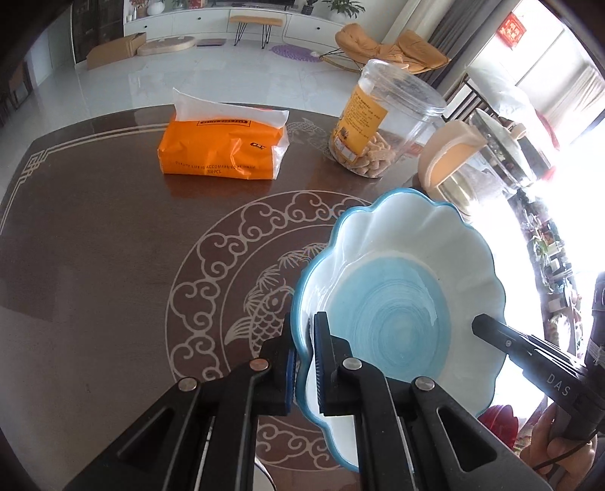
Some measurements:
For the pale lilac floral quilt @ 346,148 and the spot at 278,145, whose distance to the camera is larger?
I can't spot any pale lilac floral quilt.
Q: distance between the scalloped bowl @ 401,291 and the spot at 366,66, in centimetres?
Close to 25.7 centimetres.
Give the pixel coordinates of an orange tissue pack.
223,149
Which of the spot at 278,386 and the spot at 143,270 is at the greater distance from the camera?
Looks like the spot at 143,270.
